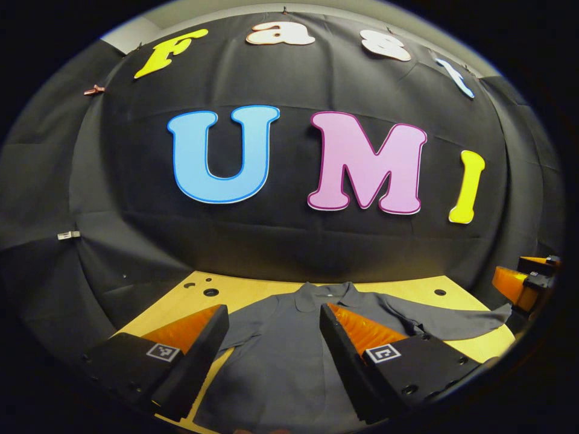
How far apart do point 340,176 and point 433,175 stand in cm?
30.4

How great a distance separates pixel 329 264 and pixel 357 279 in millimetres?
131

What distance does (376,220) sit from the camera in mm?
528

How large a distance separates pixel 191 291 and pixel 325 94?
78.4 centimetres

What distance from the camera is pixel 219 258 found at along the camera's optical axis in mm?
631

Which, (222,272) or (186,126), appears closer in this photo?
(186,126)

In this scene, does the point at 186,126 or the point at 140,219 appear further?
the point at 140,219

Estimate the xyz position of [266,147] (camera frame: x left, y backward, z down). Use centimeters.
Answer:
(5.9, -47.7, -20.7)

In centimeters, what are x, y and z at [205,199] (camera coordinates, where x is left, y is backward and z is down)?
(24.6, -53.1, -6.1)

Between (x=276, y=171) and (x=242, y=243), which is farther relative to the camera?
(x=242, y=243)

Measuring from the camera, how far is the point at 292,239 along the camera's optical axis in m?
0.576

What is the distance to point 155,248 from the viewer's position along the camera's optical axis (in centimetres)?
62.2

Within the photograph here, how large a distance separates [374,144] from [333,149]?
0.385ft

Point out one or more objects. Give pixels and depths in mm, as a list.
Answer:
- tabletop [246,289]: 583 mm
- shirt [276,349]: 327 mm

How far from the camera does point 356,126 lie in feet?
1.435

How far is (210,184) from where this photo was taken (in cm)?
51.5

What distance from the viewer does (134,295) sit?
54.4 cm

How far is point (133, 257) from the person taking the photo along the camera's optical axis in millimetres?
571
